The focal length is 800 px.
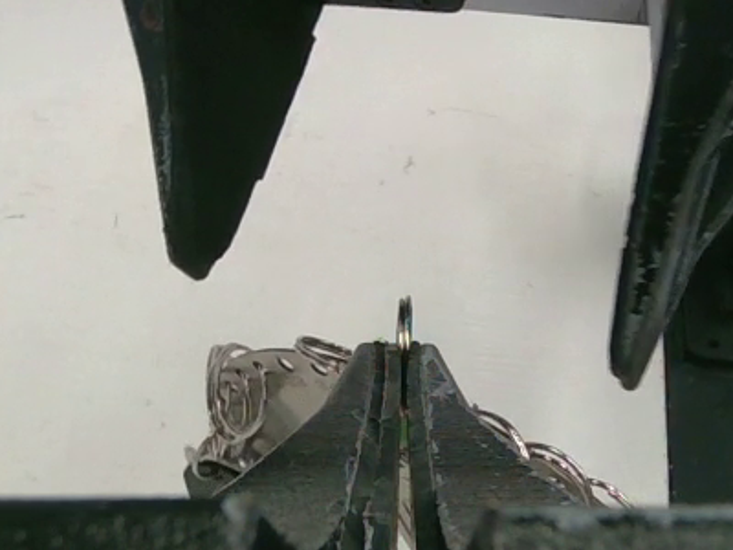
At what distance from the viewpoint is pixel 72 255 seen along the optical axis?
0.506 meters

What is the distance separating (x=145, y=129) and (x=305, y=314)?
0.697ft

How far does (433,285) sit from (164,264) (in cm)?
16.6

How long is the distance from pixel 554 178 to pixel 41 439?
348 mm

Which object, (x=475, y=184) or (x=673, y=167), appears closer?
(x=673, y=167)

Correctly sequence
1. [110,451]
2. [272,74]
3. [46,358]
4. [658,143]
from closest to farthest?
[658,143], [272,74], [110,451], [46,358]

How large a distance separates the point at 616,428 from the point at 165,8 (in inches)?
12.98

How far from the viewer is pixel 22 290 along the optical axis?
19.25 inches

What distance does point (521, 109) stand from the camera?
0.578 m

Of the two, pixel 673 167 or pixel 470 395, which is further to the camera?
pixel 470 395

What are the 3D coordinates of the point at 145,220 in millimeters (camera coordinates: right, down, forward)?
(-142, -35, 522)

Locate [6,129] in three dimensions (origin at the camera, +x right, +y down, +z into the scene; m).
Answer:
(-0.260, -0.106, 0.589)

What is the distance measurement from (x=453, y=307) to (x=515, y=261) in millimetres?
53

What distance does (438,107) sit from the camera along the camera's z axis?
0.584 meters

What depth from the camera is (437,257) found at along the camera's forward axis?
48.9 cm

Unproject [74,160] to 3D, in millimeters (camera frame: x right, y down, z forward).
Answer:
(-202, -80, 564)

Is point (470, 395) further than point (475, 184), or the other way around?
point (475, 184)

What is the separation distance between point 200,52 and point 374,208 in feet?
1.170

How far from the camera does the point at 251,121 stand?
0.185 metres

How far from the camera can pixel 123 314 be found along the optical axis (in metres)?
0.473

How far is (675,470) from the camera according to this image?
388mm

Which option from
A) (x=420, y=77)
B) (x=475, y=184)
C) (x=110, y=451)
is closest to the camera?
(x=110, y=451)

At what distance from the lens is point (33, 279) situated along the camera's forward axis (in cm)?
49.4
